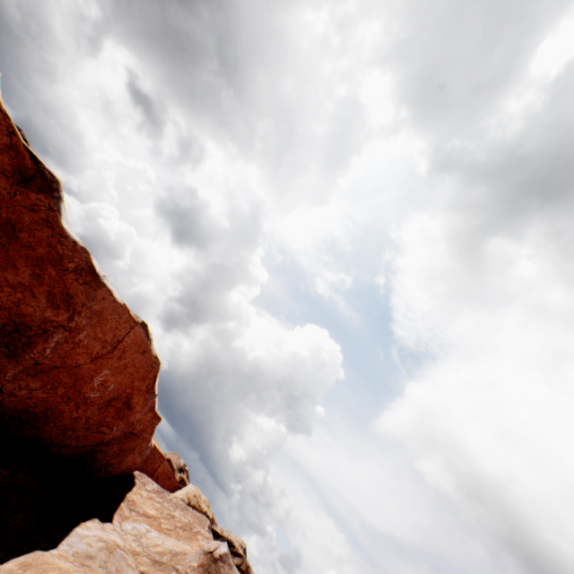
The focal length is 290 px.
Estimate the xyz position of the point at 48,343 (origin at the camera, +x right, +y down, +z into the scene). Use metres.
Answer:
(-11.67, 2.75, 14.07)

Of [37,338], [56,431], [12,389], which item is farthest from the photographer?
[56,431]

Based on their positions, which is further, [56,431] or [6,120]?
[56,431]

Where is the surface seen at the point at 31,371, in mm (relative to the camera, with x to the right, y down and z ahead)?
(-12829, 4261, 14430)

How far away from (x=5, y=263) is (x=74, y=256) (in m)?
2.57

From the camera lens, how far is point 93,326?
593 inches

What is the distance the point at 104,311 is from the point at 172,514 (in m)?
21.4

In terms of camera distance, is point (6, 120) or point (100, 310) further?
point (100, 310)

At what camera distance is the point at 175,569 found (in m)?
17.7

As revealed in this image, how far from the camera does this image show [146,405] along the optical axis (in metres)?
22.4

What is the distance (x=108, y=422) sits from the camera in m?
20.8

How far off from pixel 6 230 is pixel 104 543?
1554 centimetres

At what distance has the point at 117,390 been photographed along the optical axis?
18.8 m

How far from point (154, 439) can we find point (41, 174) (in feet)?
143

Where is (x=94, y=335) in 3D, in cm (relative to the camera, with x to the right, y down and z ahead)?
(-1033, 262, 1541)

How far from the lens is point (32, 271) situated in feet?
42.3

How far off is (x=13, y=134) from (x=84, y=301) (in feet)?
24.5

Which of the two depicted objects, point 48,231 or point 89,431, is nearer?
point 48,231

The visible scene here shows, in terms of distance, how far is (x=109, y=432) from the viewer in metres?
21.4

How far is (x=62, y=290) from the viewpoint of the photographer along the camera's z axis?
13570 millimetres

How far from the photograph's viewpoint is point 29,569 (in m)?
9.64

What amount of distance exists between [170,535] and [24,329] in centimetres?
1990

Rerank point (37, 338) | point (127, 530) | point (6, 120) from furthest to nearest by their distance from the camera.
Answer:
point (127, 530)
point (37, 338)
point (6, 120)
